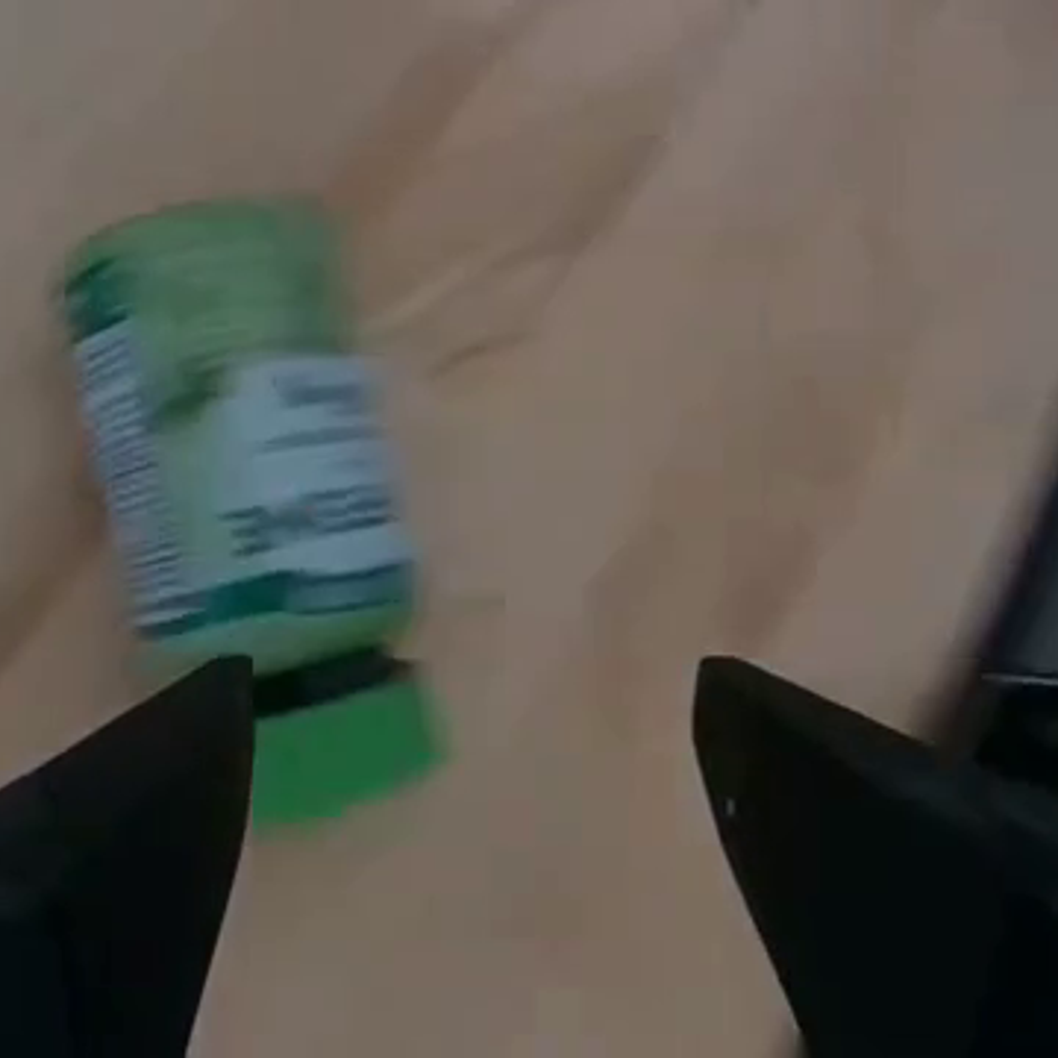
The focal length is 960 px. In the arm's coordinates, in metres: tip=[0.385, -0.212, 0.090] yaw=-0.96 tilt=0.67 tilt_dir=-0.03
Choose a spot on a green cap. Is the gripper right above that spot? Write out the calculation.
Green cap: at (345, 747)
Where the gripper would land: (347, 704)
Offset right in the image ≈ 0.000 m
Offset up in the image ≈ -0.007 m
Image right, in the arm's axes = (cos(yaw), sin(yaw)) = (cos(-0.96), sin(-0.96)) = (0.574, -0.819)
Image up, in the arm's axes = (-sin(yaw), cos(yaw)) = (0.819, 0.574)
Move = offset right × image right + offset up × image up = 0.000 × (0.574, -0.819) + (-0.007) × (0.819, 0.574) = (-0.006, -0.004) m
Target = tip + move = (0.385, -0.212) + (-0.006, -0.004) = (0.379, -0.216) m
Distance to move = √((-0.006)² + (-0.004)²) = 0.007 m
Lined up (within 0.02 m)? 0.007 < 0.02, so yes
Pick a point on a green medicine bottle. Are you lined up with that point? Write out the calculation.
Green medicine bottle: at (227, 383)
Where the gripper would land: (347, 704)
Offset right in the image ≈ -0.020 m
Offset up in the image ≈ 0.048 m
Image right, in the arm's axes = (cos(yaw), sin(yaw)) = (cos(-0.96), sin(-0.96)) = (0.574, -0.819)
Image up, in the arm's axes = (-sin(yaw), cos(yaw)) = (0.819, 0.574)
Move = offset right × image right + offset up × image up = -0.020 × (0.574, -0.819) + 0.048 × (0.819, 0.574) = (0.028, 0.044) m
Target = tip + move = (0.385, -0.212) + (0.028, 0.044) = (0.413, -0.168) m
Distance to move = √(0.028² + 0.044²) = 0.052 m
Lined up (within 0.02 m)? 0.052 ≥ 0.02, so no
